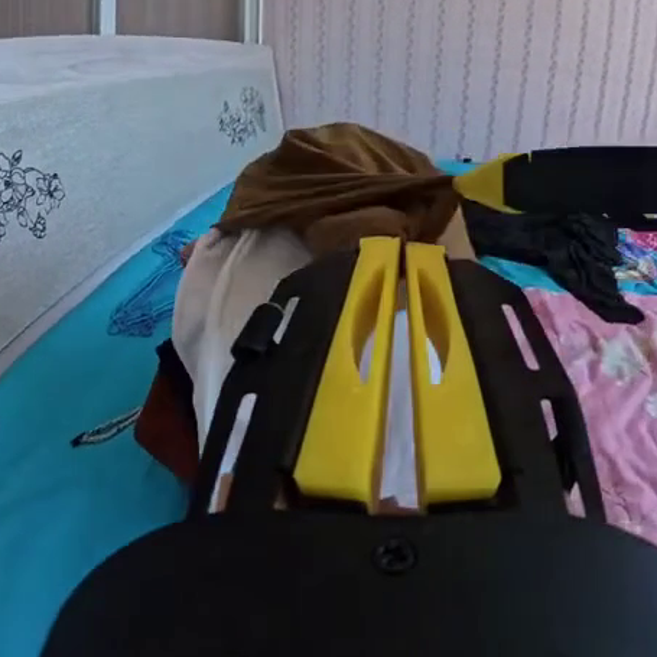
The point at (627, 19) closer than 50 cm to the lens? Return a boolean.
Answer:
false
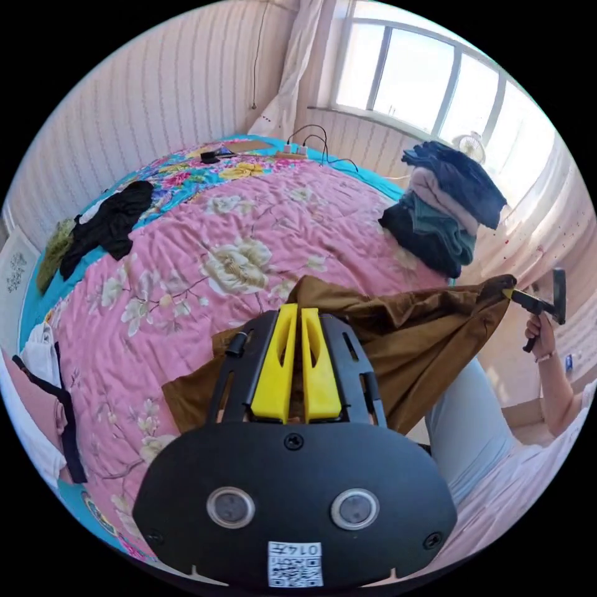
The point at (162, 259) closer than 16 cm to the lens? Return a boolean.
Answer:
false
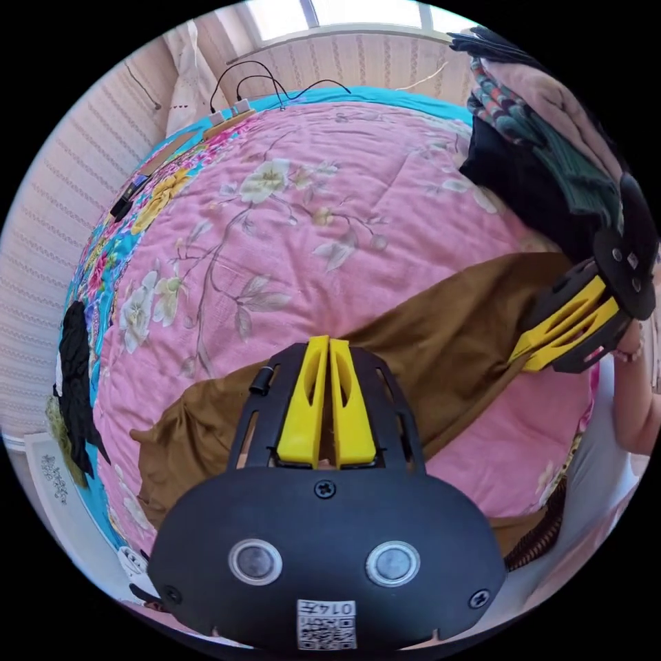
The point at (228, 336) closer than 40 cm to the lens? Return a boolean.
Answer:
true
